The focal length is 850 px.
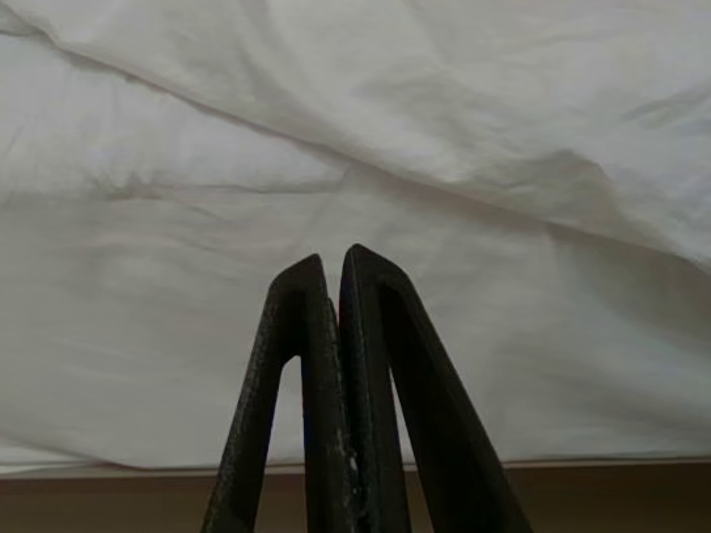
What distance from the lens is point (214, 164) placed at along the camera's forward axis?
498mm

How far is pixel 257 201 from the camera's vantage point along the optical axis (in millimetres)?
505

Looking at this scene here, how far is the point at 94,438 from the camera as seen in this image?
557mm

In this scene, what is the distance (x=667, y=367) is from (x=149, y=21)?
1.268ft

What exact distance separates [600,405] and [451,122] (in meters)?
0.223

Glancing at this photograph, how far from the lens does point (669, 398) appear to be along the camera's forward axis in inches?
22.72

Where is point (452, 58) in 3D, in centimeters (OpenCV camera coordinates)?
(5.1, -11.3, 48.5)

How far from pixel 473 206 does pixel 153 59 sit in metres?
0.207

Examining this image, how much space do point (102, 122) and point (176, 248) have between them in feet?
0.281

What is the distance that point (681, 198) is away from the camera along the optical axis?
0.480 m

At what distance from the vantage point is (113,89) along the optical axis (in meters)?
0.509

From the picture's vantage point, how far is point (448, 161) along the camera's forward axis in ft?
1.603

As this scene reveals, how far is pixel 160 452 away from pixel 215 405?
0.051 metres

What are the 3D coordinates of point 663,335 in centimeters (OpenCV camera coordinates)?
(19.1, 4.4, 55.7)

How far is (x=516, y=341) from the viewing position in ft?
1.813

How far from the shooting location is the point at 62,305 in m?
0.521

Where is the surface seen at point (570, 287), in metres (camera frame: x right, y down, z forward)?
(0.128, 0.013, 0.536)

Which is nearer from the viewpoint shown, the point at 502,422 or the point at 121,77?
the point at 121,77

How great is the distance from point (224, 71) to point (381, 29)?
9.2 centimetres

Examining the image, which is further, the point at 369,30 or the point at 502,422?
the point at 502,422

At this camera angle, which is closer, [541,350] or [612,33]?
[612,33]
